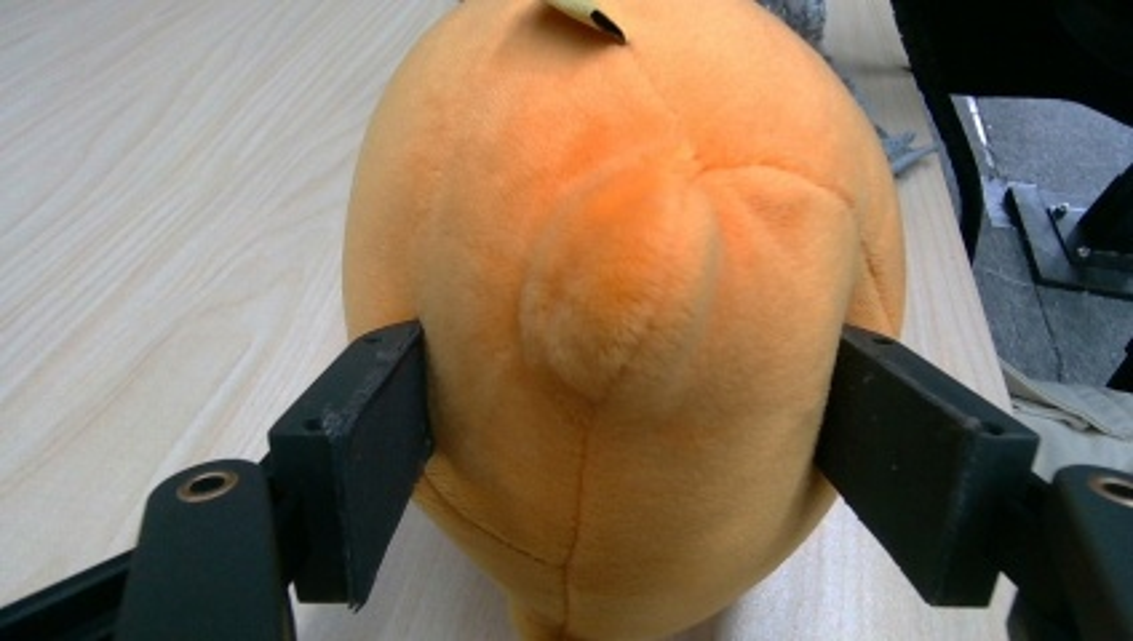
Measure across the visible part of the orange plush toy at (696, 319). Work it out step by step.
Real size ≈ 9.2 cm
Edges: (348, 319), (899, 319)
Apparent size = 899 − 348 = 551 px
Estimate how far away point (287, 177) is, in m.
0.239
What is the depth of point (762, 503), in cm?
8.2
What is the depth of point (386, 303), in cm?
9.2
